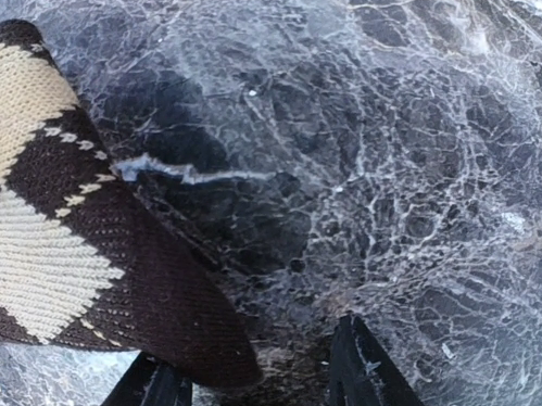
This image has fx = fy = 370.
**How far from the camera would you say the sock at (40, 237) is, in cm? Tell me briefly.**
6.6 centimeters or so.

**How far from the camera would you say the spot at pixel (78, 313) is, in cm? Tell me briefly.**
6.5 centimeters or so.

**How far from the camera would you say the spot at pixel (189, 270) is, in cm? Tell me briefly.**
6.8 centimeters or so.

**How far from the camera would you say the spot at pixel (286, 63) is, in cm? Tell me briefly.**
9.3 centimeters or so.

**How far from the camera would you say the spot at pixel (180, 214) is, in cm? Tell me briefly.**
9.5 centimeters or so.

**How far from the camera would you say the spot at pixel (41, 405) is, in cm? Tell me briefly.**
9.8 centimeters or so.

